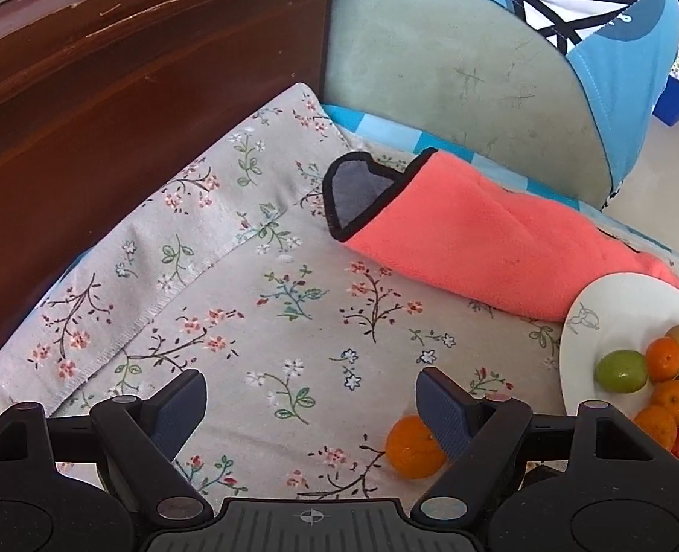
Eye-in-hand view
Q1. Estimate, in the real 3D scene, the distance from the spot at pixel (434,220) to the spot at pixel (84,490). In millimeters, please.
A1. Approximately 264 mm.

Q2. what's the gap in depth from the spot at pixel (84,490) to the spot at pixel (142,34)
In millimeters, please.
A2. Approximately 147 mm.

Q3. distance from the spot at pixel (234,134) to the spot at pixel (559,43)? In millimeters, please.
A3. Approximately 273 mm.

